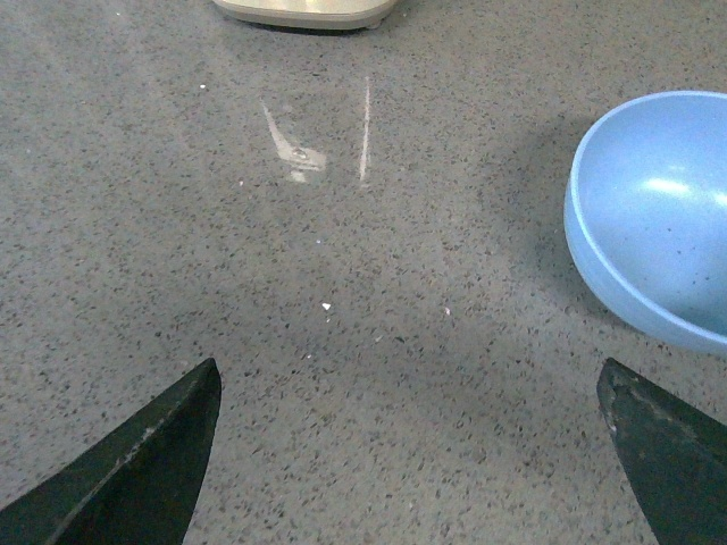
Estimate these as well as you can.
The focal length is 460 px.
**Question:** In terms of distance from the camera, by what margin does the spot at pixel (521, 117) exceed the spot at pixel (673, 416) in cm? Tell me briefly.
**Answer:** 22.0 centimetres, approximately.

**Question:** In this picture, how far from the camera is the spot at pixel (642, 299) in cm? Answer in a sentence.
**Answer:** I'd say 17.8 centimetres.

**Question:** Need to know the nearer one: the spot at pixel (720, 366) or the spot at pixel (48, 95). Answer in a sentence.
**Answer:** Pretty sure it's the spot at pixel (720, 366).

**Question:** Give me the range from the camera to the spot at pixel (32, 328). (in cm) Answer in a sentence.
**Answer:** The camera is 24.2 centimetres from the spot at pixel (32, 328).

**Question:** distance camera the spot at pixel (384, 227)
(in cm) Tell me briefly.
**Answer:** Around 26.4 centimetres.

